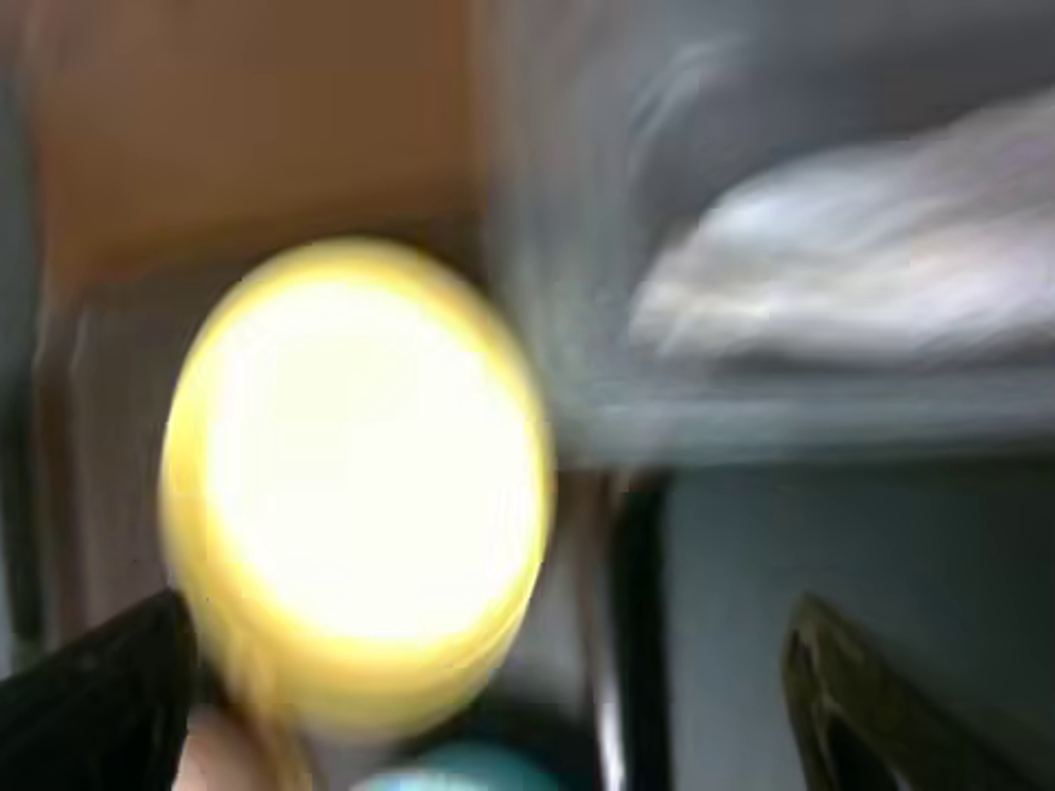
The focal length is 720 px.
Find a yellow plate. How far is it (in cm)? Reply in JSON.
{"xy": [359, 458], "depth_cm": 31.1}
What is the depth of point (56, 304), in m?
0.386
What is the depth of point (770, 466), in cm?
24.8
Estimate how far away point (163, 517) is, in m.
0.358
